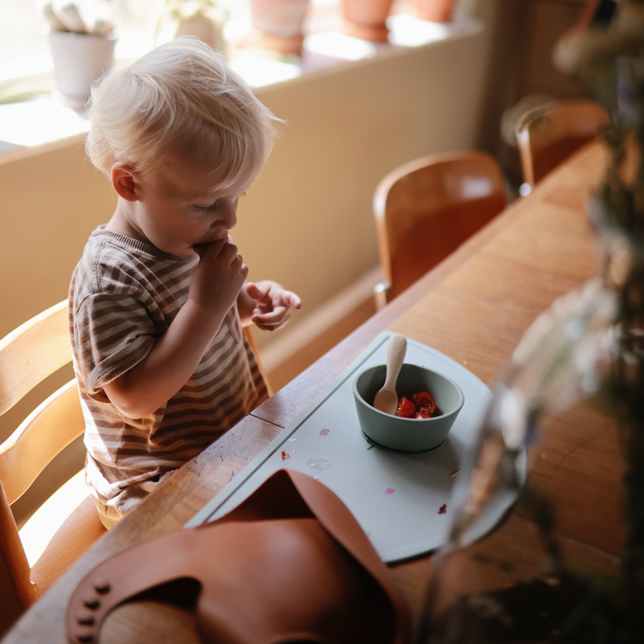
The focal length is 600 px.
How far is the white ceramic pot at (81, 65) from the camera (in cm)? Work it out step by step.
Opposite edges: (80, 33), (80, 108)
Real size across the line of sight: about 14.2 cm
Size in pixels = 108 - 33 = 75 px
Distance = focal length * real size / size in pixels = 600 * 14.2 / 75 = 113.6 cm
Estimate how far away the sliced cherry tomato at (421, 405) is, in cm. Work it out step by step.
Opposite edges: (410, 401), (435, 401)
Real size across the line of sight: about 2.7 cm
Size in pixels = 435 - 410 = 25 px
Distance = focal length * real size / size in pixels = 600 * 2.7 / 25 = 64.8 cm
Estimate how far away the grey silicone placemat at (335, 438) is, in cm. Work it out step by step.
Opposite edges: (190, 526), (389, 331)
Real size across the line of sight: about 28.5 cm
Size in pixels = sqrt((389 - 190)^2 + (526 - 331)^2) = 279 px
Distance = focal length * real size / size in pixels = 600 * 28.5 / 279 = 61.3 cm
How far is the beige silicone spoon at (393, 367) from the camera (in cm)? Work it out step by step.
Opposite edges: (399, 334), (383, 412)
Real size across the line of sight: about 8.9 cm
Size in pixels = sqrt((399 - 383)^2 + (412 - 334)^2) = 80 px
Distance = focal length * real size / size in pixels = 600 * 8.9 / 80 = 66.8 cm
